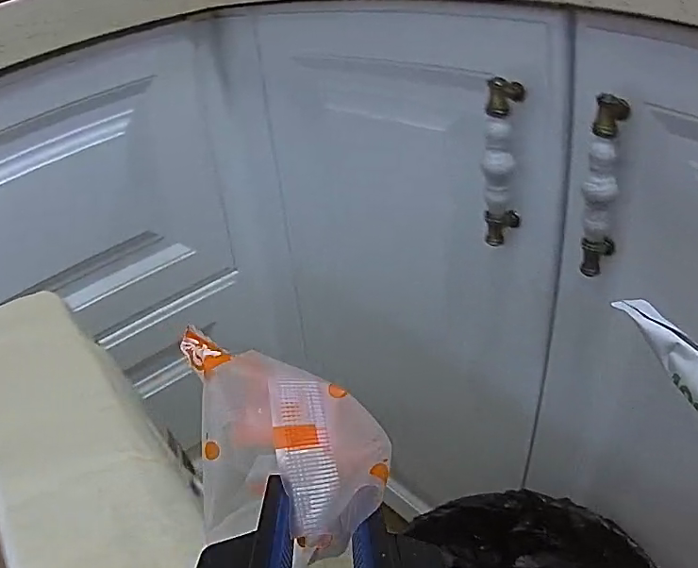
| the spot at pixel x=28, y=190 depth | 0.50 m |
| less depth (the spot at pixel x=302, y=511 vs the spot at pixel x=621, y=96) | the spot at pixel x=302, y=511 |
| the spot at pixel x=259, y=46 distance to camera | 0.55 m |
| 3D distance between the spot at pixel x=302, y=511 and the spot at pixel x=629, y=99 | 0.31 m |
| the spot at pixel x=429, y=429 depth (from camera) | 0.61 m |
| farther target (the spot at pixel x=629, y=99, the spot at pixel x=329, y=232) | the spot at pixel x=329, y=232 |
